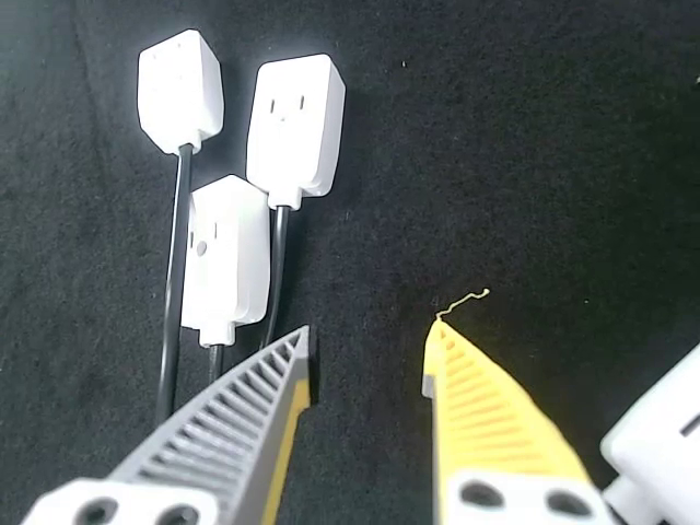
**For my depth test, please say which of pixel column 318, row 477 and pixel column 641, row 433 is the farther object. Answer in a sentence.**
Pixel column 318, row 477 is the more distant one.

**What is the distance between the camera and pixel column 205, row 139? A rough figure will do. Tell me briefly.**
Close to 19 cm.

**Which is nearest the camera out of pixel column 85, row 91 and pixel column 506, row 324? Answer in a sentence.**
Pixel column 506, row 324 is nearer the lens.

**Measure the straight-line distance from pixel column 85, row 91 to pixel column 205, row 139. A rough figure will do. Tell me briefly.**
About 9 cm.

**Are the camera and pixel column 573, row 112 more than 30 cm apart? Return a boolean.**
false

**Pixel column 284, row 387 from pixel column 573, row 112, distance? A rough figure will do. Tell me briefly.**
roughly 13 cm

